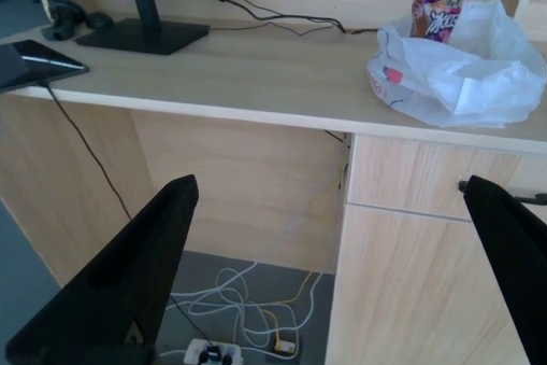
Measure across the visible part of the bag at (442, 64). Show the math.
Physical span ≈ 23.0 cm
Opposite edges: (369, 64), (546, 64)
Apparent span = 546 − 369 = 177 px
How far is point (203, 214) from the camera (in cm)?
121.4
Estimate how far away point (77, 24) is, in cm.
72.1
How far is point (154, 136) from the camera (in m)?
1.026
